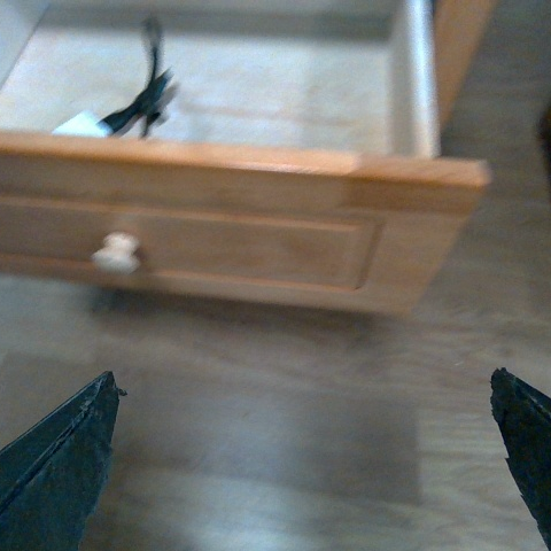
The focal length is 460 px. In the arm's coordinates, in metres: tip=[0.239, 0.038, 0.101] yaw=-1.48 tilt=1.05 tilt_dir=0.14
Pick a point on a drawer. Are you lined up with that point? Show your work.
Drawer: at (293, 183)
Where the gripper would land if lowered straight down: (292, 512)
Error right in the picture ≈ 0.003 m
Error up in the picture ≈ 0.108 m
Picture right, in the arm's axes = (cos(yaw), sin(yaw)) = (cos(-1.48), sin(-1.48)) = (0.091, -0.996)
Picture up, in the arm's axes = (-sin(yaw), cos(yaw)) = (0.996, 0.091)
Move = error right × picture right + error up × picture up = 0.003 × (0.091, -0.996) + 0.108 × (0.996, 0.091) = (0.108, 0.007) m
Goal = tip + move = (0.239, 0.038) + (0.108, 0.007) = (0.347, 0.045) m
Distance to move = √(0.108² + 0.007²) = 0.108 m
Lined up (within 0.02 m)? 0.108 ≥ 0.02, so no
